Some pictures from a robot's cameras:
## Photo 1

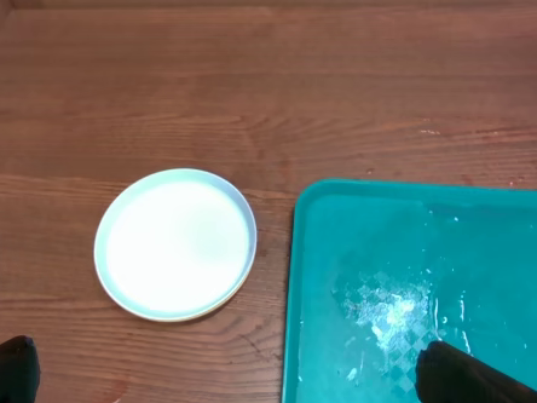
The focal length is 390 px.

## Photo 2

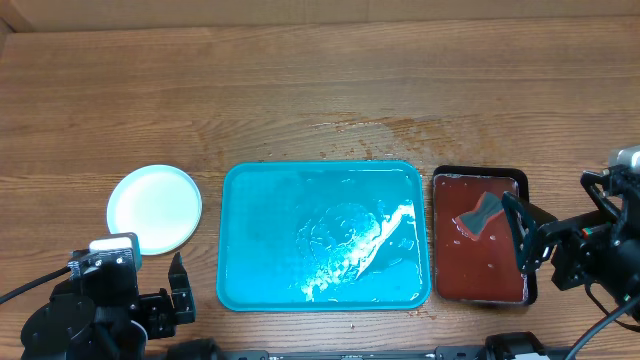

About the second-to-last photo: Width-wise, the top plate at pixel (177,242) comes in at 18.5 centimeters.
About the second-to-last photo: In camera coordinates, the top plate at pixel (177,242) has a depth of 46.4 centimeters.
